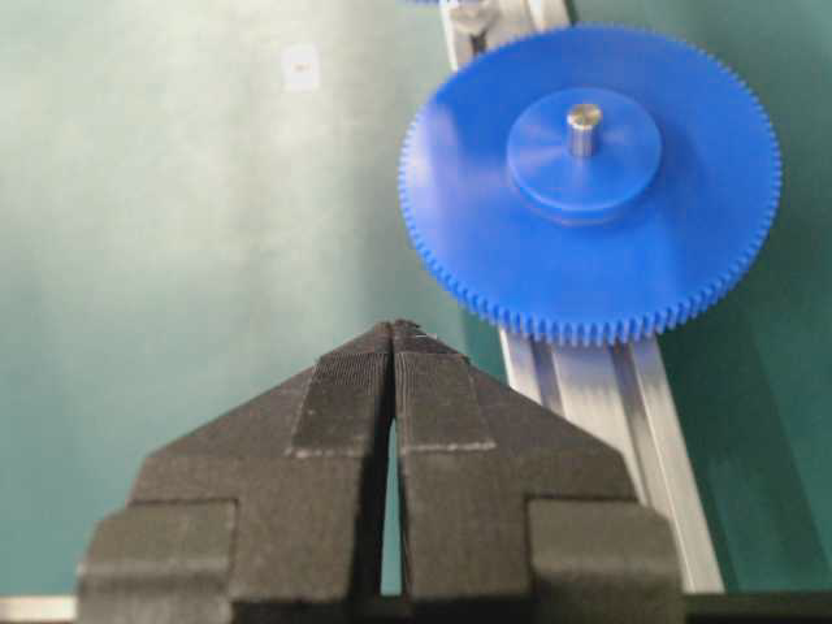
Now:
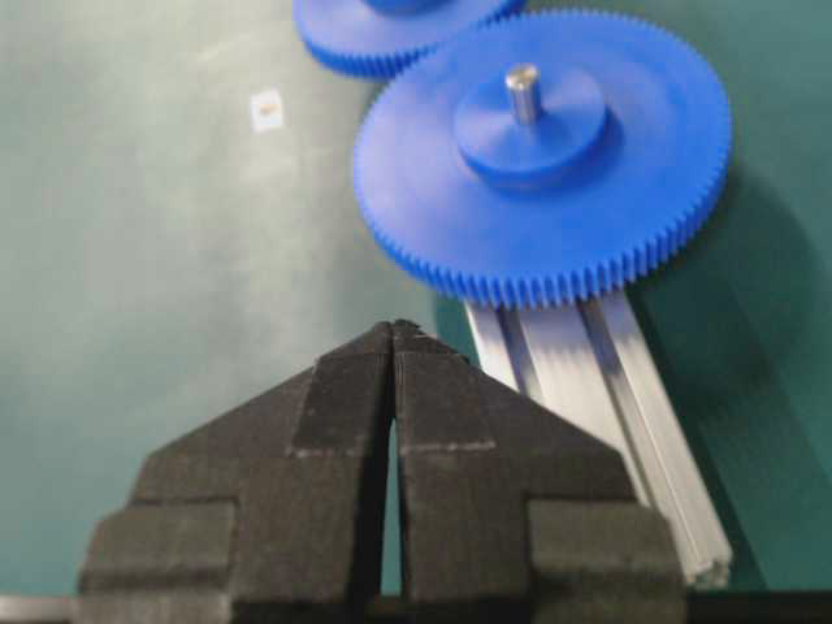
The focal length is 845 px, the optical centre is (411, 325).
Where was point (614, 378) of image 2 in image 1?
[635, 419]
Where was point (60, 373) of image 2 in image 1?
[84, 332]
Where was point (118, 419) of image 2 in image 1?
[144, 388]
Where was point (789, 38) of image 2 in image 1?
out of view
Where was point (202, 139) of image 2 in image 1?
[231, 90]
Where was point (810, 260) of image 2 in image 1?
[829, 312]
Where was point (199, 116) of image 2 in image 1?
[229, 62]
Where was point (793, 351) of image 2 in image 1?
[802, 404]
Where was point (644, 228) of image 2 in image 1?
[685, 283]
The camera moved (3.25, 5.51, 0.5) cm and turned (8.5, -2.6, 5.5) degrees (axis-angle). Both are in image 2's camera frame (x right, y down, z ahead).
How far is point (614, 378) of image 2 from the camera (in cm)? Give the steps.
In image 1: (635, 419)
Lens distortion: small
Corrected for the turn = (635, 419) rotated by (-8.5, 2.6, -5.5) degrees = (698, 526)
Parallax in y = 526 - 378 = 148 px
Pixels from centre = 526 - 325 = 201 px
Depth = (focal length * move down - pixels from centre * move ahead) / parallax = (845 * 5.51 - 201 * 0.5) / 148 = (4655.95 - 100.5) / 148 = 4555.45 / 148 = 30.8 cm
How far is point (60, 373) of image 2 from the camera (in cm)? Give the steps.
In image 1: (84, 332)
Lens distortion: small
Corrected for the turn = (84, 332) rotated by (-8.5, 2.6, -5.5) degrees = (131, 487)
Parallax in y = 487 - 373 = 114 px
Pixels from centre = 487 - 325 = 162 px
Depth = (focal length * move down - pixels from centre * move ahead) / parallax = (845 * 5.51 - 162 * 0.5) / 114 = (4655.95 - 81) / 114 = 4574.95 / 114 = 40.1 cm
